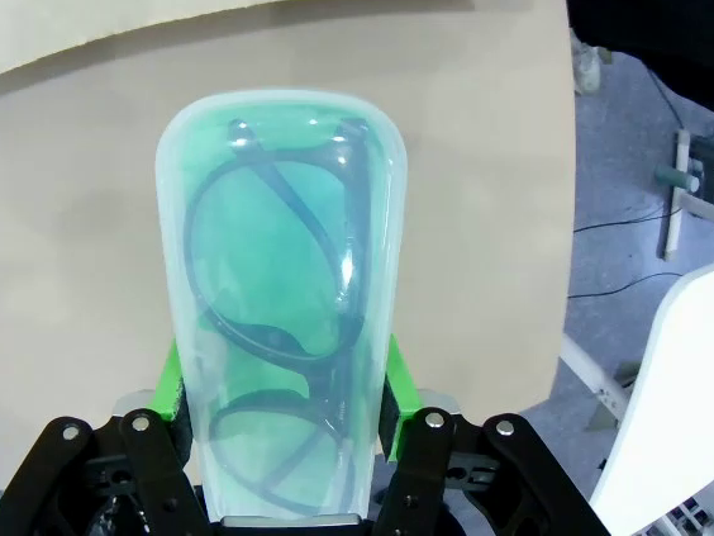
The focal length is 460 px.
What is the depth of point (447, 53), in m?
0.25
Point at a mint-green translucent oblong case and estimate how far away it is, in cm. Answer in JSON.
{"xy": [282, 181], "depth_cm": 10.4}
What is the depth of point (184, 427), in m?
0.11
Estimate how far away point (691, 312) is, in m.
0.38
